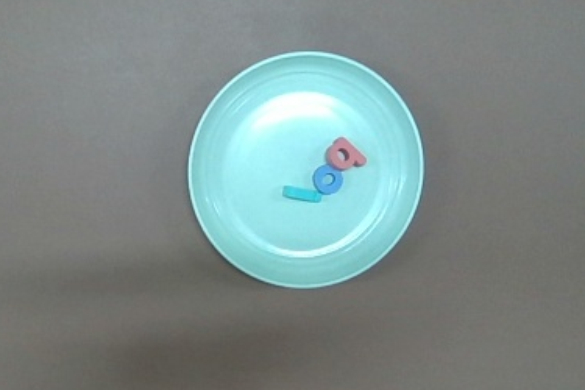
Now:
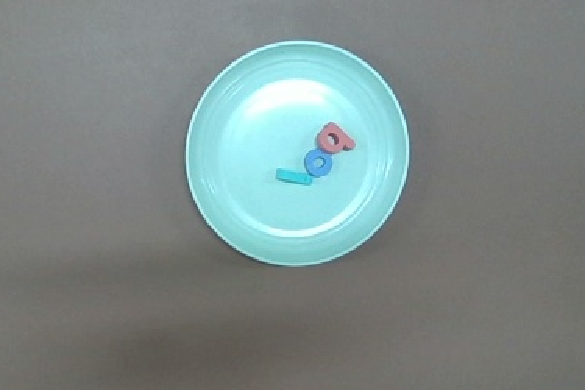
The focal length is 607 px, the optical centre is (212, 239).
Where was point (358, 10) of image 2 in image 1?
[369, 20]
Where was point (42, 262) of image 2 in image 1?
[37, 282]
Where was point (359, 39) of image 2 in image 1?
[371, 51]
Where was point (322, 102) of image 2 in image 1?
[331, 116]
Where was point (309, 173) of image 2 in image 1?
[318, 191]
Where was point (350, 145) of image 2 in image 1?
[361, 162]
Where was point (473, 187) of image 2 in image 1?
[490, 206]
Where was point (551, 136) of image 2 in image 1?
[571, 152]
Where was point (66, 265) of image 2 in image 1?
[62, 286]
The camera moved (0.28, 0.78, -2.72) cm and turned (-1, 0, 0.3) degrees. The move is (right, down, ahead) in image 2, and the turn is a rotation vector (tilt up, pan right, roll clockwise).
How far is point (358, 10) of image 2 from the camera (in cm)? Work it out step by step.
Match in image 1: (369, 20)
Lens distortion: small
Corrected for the turn = (369, 20) rotated by (1, 0, -0.3) degrees = (369, 7)
Parallax in x = 369 - 358 = 11 px
Pixels from centre = 369 - 212 = 157 px
Depth = (focal length · move right - pixels from centre · move ahead) / parallax = (607 · 0.28 - 157 · (-2.72)) / 11 = (169.96 - (-427.04)) / 11 = 597 / 11 = 54.3 cm
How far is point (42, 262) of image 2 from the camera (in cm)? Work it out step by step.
Match in image 1: (37, 282)
Lens distortion: small
Corrected for the turn = (37, 282) rotated by (1, 0, -0.3) degrees = (37, 272)
Parallax in y = 272 - 262 = 10 px
Pixels from centre = 272 - 239 = 33 px
Depth = (focal length · move down - pixels from centre · move ahead) / parallax = (607 · 0.78 - 33 · (-2.72)) / 10 = (473.46 - (-89.76)) / 10 = 563.22 / 10 = 56.3 cm
